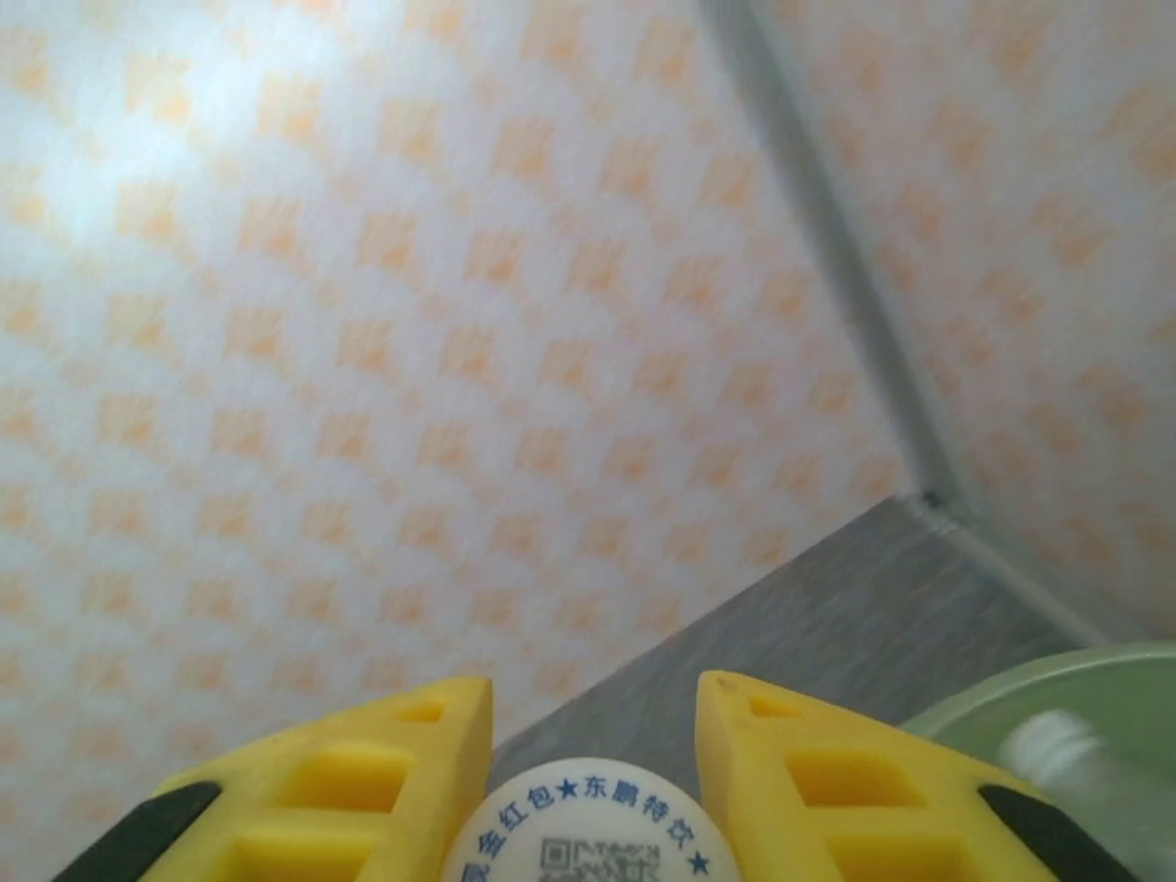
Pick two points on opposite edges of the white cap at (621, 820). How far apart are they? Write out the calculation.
Actual size ≈ 2.3 cm
Opposite edges: (467, 820), (710, 820)
Size in the image = 710 − 467 = 243 px
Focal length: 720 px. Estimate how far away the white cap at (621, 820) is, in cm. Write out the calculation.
Depth = focal length × actual size ÷ size in the image = 720 × 2.3 ÷ 243 = 6.8 cm
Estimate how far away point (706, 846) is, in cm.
6.7
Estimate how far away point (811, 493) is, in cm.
79.5
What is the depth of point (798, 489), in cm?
79.0
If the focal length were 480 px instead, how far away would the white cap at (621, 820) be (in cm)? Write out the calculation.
Depth = focal length × actual size ÷ size in the image = 480 × 2.3 ÷ 243 = 4.5 cm
